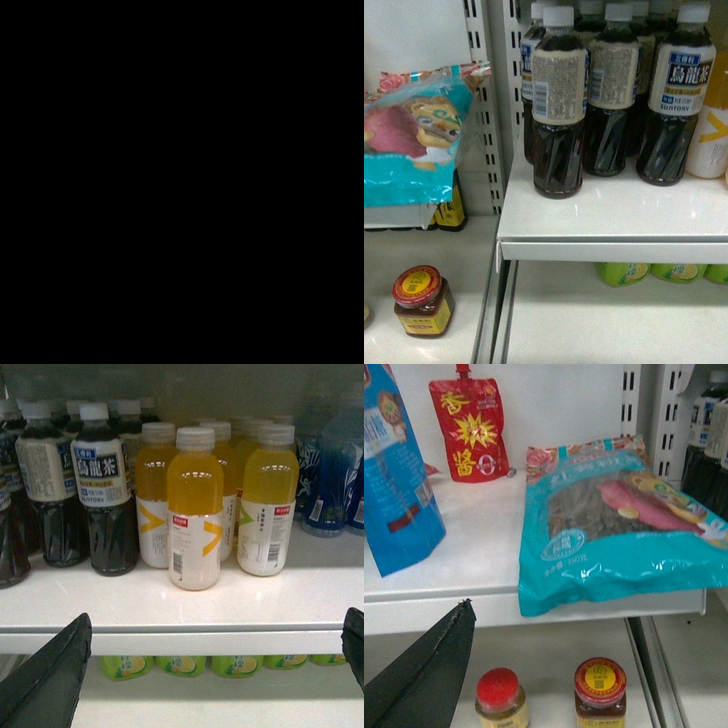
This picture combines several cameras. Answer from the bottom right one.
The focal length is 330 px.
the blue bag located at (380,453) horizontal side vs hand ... left
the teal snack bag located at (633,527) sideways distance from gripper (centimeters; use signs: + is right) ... +4.3
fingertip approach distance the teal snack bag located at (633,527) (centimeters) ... 17.6
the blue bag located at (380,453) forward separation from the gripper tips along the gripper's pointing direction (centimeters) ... 20.4
